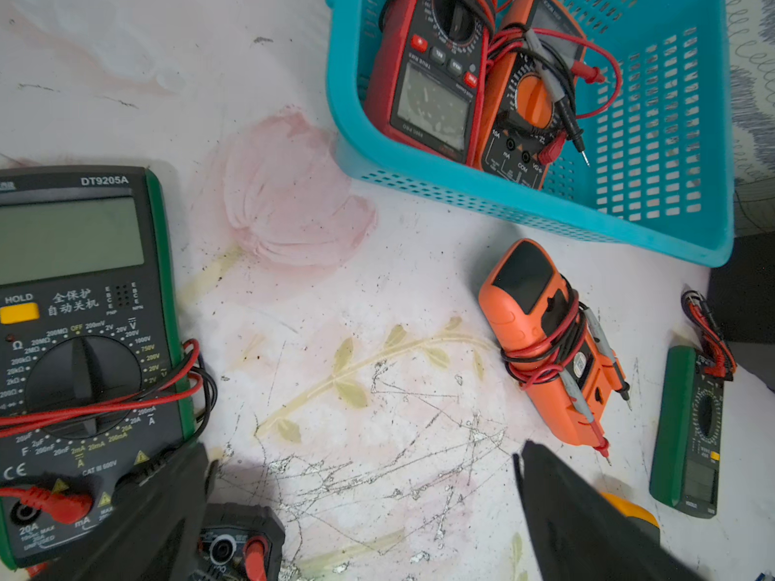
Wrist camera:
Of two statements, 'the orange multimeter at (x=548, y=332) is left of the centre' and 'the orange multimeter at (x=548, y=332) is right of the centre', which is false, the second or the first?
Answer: the first
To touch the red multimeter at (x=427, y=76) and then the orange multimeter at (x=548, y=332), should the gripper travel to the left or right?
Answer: right
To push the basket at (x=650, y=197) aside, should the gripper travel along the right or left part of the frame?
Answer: right
